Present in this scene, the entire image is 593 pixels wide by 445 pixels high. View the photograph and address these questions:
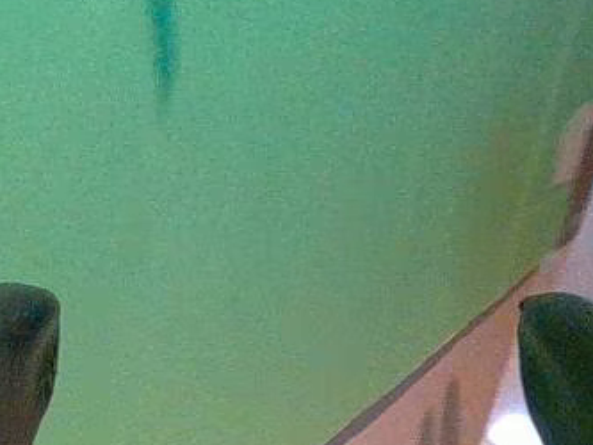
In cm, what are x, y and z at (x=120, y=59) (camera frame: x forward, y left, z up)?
(14.7, 3.6, 3.3)

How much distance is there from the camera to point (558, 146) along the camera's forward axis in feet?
1.244

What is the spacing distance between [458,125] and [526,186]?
4.01 inches

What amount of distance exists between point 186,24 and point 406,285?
0.177 m

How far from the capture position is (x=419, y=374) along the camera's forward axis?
0.371 metres

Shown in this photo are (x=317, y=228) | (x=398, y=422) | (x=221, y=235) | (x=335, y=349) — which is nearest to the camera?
(x=221, y=235)

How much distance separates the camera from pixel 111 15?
0.141 m

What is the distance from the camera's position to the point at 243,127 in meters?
0.183

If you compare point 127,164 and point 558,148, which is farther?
point 558,148

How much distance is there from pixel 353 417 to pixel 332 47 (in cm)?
18.0

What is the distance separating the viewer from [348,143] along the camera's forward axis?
0.225 m

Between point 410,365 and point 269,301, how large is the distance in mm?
144

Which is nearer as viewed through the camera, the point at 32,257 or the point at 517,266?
the point at 32,257

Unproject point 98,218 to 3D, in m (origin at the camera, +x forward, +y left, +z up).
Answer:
(0.157, 0.044, 0.001)

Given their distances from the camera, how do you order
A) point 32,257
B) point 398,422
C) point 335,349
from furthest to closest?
1. point 398,422
2. point 335,349
3. point 32,257

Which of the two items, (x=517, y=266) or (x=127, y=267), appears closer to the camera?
(x=127, y=267)

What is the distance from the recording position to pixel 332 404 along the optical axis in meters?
0.295

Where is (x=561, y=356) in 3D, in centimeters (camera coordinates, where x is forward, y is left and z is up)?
(9.3, -3.3, -1.7)

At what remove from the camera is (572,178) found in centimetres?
42.0

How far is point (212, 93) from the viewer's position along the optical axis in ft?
0.559

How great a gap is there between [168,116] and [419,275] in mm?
173

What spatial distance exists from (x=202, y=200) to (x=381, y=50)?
7.7 centimetres

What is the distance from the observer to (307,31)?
0.620 ft
